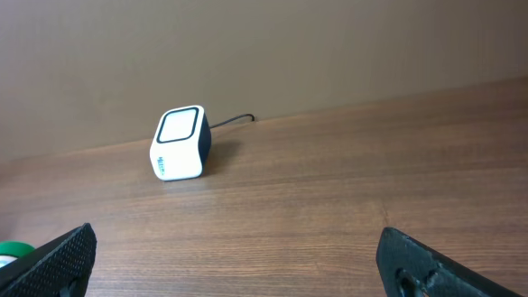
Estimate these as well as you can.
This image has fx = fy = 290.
How far is the small jar laterally from where the fingertips are?
270mm left

How far is the white barcode scanner laterally from where the fingertips are?
94mm left

How far ahead of the fingertips, along the gripper's axis, is the small jar?
177mm

Give the vertical distance between the gripper's pointing direction and the small jar in the hand-mounted camera view.
195mm down

